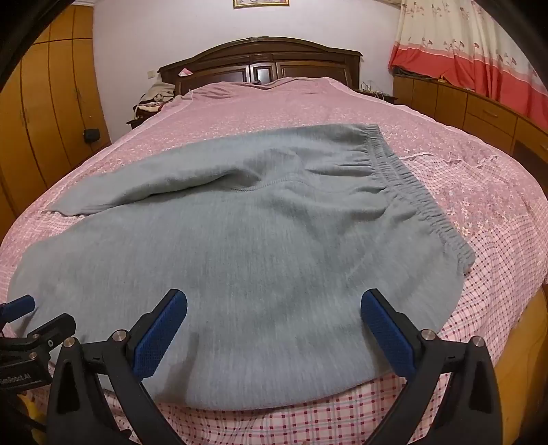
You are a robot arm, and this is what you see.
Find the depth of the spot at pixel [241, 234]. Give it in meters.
0.166

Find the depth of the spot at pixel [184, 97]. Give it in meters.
1.387

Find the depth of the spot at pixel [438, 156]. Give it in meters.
0.233

